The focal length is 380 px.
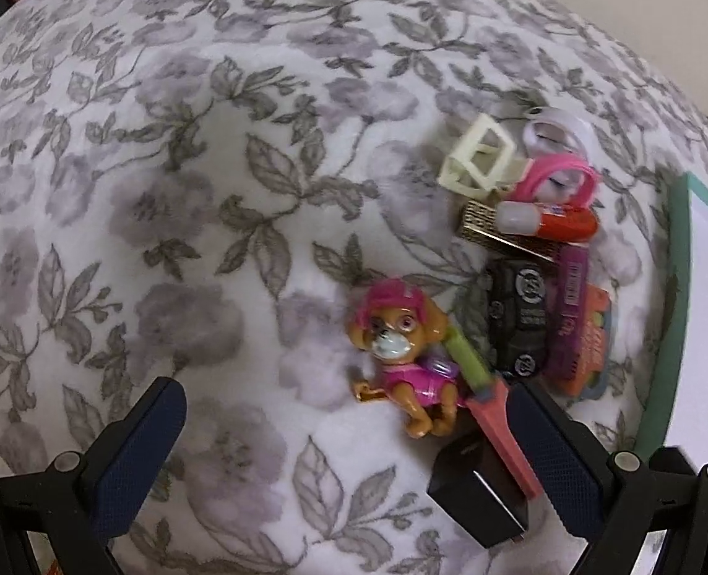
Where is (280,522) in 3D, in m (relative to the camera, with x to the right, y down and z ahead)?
(-0.038, 0.123, 0.169)

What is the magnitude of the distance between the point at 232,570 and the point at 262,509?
0.04 m

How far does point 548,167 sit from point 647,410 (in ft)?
0.60

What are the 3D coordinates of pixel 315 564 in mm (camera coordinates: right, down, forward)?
(-19, 148, 163)

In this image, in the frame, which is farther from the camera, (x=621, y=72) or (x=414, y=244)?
(x=621, y=72)

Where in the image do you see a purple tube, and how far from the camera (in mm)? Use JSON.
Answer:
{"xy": [571, 305], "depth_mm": 191}

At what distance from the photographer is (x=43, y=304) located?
18.4cm

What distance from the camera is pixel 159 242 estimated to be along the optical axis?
0.670 feet

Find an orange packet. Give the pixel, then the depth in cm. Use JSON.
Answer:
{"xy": [590, 348], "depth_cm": 19.0}

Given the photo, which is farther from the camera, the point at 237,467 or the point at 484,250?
the point at 484,250

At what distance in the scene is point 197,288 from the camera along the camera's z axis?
199 millimetres

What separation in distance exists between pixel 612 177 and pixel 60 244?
42.1 centimetres

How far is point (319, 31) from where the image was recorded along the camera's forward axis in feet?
0.88

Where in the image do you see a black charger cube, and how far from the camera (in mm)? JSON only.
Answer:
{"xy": [476, 489], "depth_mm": 144}

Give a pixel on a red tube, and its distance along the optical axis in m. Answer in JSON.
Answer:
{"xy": [549, 222], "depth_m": 0.195}

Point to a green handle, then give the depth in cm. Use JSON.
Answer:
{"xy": [468, 360], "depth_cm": 17.5}

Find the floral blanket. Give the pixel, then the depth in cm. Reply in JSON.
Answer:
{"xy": [159, 193], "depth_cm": 21.3}

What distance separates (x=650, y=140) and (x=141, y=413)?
445 mm

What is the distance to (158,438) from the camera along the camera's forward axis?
8.4 cm

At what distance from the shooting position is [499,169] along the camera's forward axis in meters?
0.22

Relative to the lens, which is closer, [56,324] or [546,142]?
[56,324]

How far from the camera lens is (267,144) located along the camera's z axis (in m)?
0.23

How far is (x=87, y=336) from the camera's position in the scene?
0.18 metres
